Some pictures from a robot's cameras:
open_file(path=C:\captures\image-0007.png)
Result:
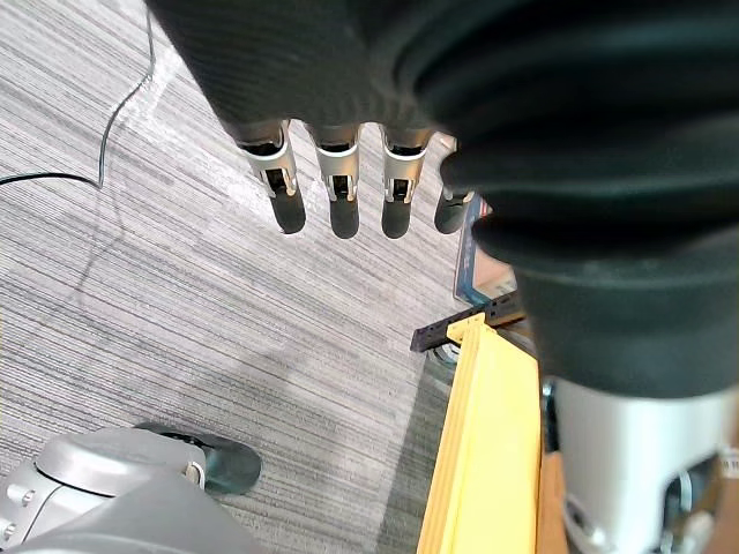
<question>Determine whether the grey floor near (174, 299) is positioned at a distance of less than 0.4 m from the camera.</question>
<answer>no</answer>
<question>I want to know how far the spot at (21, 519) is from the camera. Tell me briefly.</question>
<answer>The depth is 0.192 m.</answer>
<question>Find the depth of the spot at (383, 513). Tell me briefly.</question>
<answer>About 0.600 m.</answer>
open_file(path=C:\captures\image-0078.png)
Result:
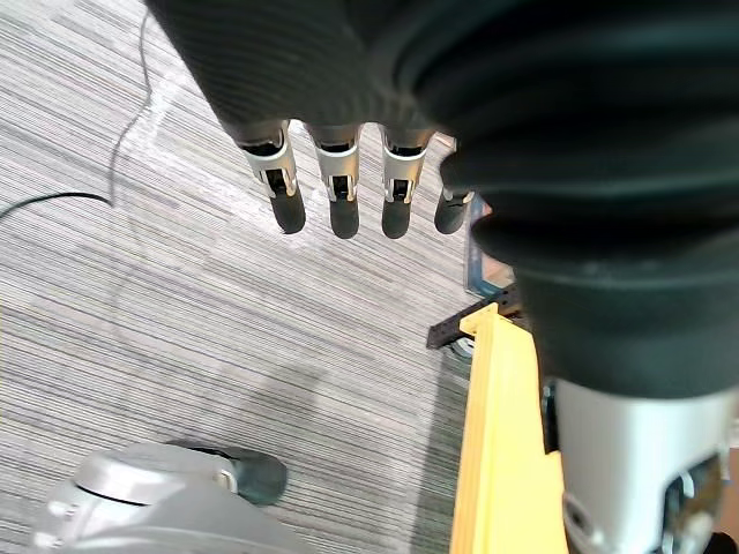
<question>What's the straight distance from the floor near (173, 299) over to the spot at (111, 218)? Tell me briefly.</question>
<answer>approx 0.168 m</answer>
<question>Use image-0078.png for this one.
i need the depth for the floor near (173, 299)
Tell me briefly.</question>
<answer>Roughly 0.559 m from the viewpoint.</answer>
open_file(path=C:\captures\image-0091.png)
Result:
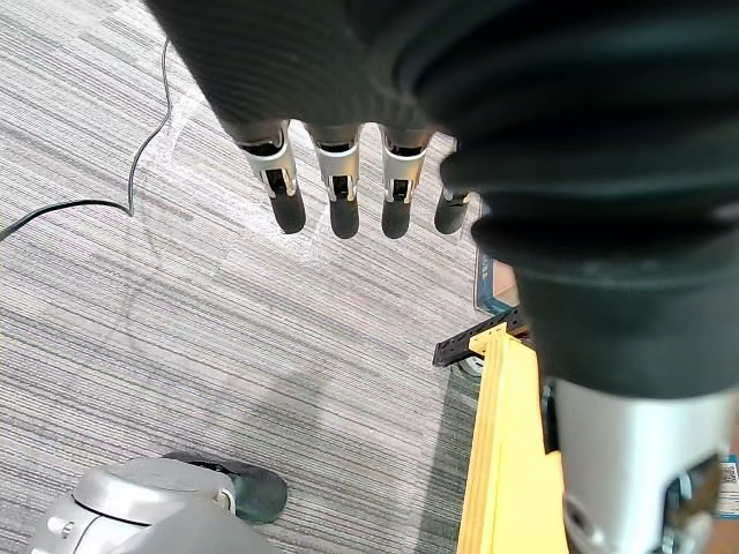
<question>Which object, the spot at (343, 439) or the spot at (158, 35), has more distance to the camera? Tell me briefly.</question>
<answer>That would be the spot at (158, 35).</answer>
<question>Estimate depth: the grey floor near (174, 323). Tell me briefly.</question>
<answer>Somewhere near 0.550 m.</answer>
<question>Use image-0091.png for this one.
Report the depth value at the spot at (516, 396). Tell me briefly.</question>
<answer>The camera is 0.523 m from the spot at (516, 396).</answer>
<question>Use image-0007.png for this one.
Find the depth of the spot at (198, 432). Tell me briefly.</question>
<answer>I'd say 0.508 m.</answer>
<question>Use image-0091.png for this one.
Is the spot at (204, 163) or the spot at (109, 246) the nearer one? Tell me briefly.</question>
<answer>It looks like the spot at (109, 246) is nearer.</answer>
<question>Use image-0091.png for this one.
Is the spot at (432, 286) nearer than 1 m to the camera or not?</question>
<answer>yes</answer>
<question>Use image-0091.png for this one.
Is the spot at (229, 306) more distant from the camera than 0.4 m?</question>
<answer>yes</answer>
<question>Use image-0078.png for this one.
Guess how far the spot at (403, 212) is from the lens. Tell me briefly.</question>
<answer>About 0.164 m.</answer>
